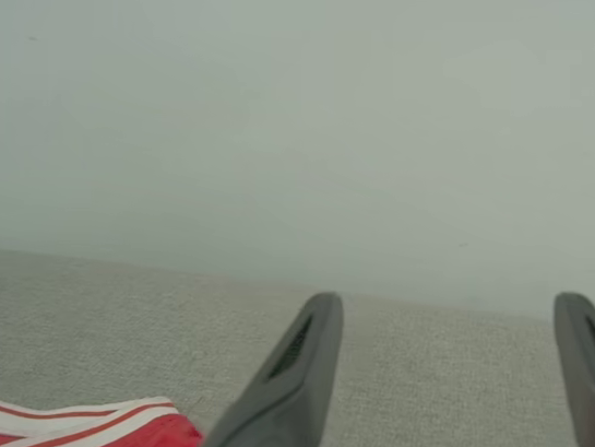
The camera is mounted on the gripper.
So how far is the white wall at x=443, y=55 from the spot at x=186, y=37 (centimeters)?
Answer: 26.5
How far from the camera would you say the spot at x=540, y=410 is (centimeters)?
Answer: 27.4
Which is farther out, the spot at x=15, y=116 or the white wall at x=443, y=55?
Answer: spot at x=15, y=116
Roughly how much farther back than the spot at x=489, y=419 is the spot at x=186, y=37 (centimeters)?
Answer: 33.6
Say the depth of the spot at x=354, y=437. [centimeters]
Answer: 26.6
How far away does the spot at x=314, y=328 sit from the point where this was shot (centimeters)?
Answer: 9.9
Based on this photo, what's the distance between the spot at x=314, y=328 and the spot at x=15, y=116 (centimeters)?
Answer: 71.8
I want to know how far the spot at x=407, y=98 is from the camera. [centimeters]
Answer: 53.7
